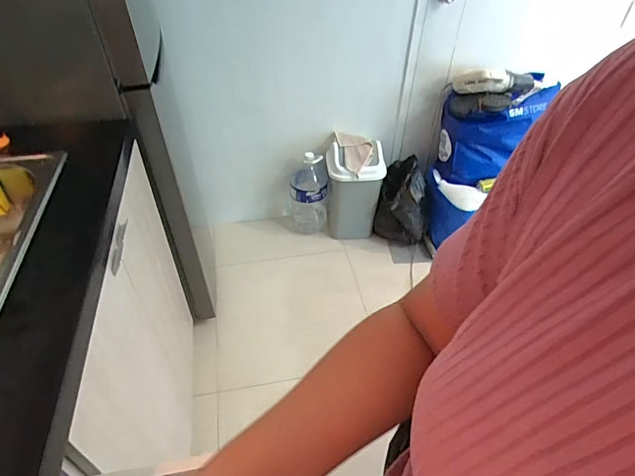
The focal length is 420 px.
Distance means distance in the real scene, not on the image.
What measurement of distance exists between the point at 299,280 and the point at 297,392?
1408mm

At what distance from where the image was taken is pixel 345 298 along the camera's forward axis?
1.753 m

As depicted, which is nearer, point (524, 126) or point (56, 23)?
point (56, 23)

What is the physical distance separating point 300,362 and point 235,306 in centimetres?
33.9

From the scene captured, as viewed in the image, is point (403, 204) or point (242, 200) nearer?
point (403, 204)

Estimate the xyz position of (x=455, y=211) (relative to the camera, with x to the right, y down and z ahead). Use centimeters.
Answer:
(56.9, -11.0, 171.5)

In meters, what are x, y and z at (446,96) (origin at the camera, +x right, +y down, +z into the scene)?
(0.498, -0.548, 1.620)

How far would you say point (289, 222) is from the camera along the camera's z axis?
1941 mm

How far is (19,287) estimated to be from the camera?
588 mm

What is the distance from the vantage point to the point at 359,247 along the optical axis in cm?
184.3

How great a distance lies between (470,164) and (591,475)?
5.098 ft

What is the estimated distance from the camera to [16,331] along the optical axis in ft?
1.770

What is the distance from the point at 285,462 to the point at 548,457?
0.616ft

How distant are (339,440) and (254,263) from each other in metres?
1.438

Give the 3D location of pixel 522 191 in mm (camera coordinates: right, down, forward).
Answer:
(114, -26, 231)

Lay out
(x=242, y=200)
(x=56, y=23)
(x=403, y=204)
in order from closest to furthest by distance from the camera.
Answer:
(x=56, y=23), (x=403, y=204), (x=242, y=200)

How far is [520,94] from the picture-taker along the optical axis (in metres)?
1.582

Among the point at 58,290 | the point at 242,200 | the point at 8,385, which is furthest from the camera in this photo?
the point at 242,200

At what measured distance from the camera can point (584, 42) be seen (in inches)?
60.84

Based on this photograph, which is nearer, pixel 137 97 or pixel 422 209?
pixel 137 97

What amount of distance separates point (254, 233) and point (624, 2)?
5.313 ft

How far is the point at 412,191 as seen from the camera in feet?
5.483

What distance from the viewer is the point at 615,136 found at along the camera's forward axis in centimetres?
18.7
